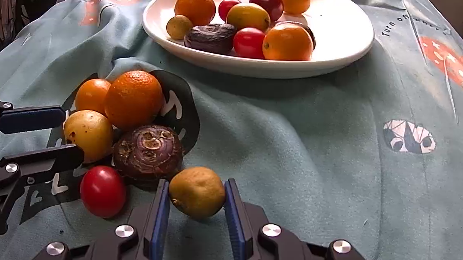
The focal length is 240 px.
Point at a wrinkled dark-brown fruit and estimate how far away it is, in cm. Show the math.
Pixel: (149, 152)
Endpoints: (113, 157), (182, 149)
Size in pixels = sqrt((182 - 113)**2 + (157 - 149)**2) = 69 px
True size ~ 4.2 cm
Depth = focal length * true size / size in pixels = 240 * 4.2 / 69 = 14.6 cm
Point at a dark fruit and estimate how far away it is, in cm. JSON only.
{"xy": [215, 38], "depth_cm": 18.5}
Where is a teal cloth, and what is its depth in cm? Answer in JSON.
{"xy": [385, 154], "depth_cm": 12.3}
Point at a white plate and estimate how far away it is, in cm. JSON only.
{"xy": [343, 30], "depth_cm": 21.3}
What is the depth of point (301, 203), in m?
0.107
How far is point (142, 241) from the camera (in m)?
0.076
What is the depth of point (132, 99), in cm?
14.7
